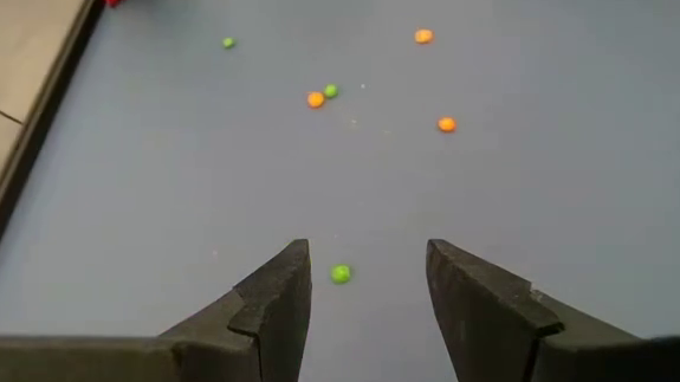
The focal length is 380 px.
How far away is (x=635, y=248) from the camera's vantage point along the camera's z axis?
28.5cm

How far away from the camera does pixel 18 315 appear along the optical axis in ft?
1.171

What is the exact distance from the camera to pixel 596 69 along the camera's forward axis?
0.358m

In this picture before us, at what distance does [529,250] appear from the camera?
299 mm

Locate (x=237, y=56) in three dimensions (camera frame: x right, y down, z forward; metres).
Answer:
(-0.123, -0.160, 0.455)

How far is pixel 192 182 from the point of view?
387mm

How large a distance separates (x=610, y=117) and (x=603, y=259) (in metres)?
0.130

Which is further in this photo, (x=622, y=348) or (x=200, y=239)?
(x=200, y=239)

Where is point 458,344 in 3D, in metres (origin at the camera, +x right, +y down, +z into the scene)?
(0.026, 0.034, 0.085)

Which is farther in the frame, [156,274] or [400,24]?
[400,24]

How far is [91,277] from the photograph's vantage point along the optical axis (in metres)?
0.361

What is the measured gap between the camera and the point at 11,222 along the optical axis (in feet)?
1.341

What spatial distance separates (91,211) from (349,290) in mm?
288

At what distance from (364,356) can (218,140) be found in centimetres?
26.0

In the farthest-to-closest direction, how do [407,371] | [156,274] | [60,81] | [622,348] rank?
[60,81] → [156,274] → [407,371] → [622,348]

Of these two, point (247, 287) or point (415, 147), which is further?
point (415, 147)

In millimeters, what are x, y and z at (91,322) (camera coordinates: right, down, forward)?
(-226, 119, 340)

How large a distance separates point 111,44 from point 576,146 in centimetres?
56.6

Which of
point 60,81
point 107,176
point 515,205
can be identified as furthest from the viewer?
point 60,81

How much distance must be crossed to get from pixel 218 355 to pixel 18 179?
0.517 m

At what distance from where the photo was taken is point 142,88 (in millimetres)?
463

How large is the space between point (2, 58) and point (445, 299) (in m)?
2.838

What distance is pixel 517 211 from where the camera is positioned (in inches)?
12.36
